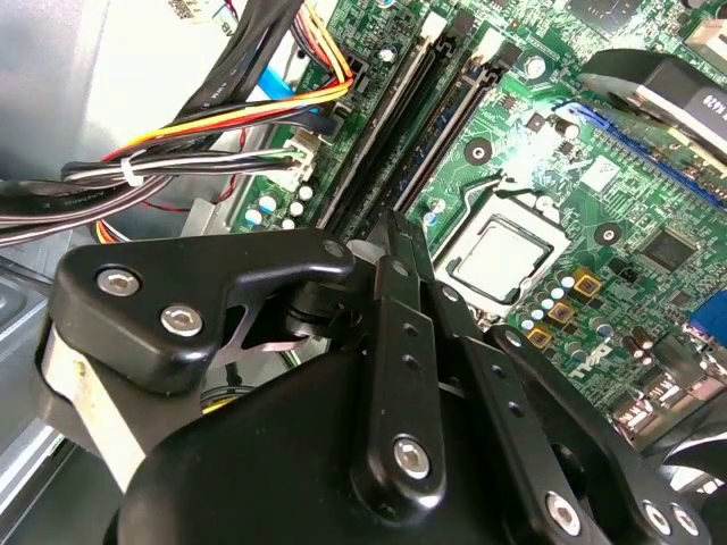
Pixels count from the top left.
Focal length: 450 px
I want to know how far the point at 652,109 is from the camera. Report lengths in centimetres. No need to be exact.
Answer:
12
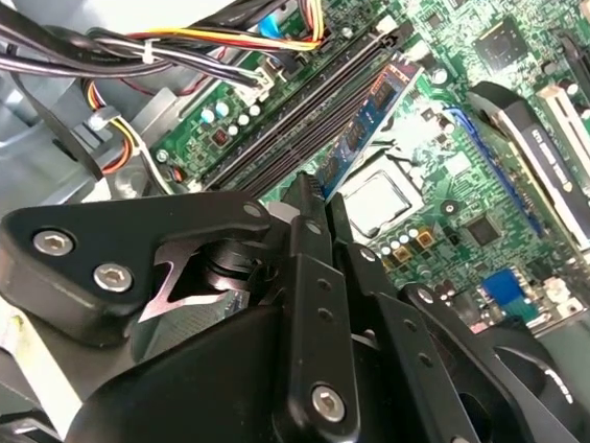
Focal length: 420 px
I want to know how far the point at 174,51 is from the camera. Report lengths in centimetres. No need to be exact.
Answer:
18
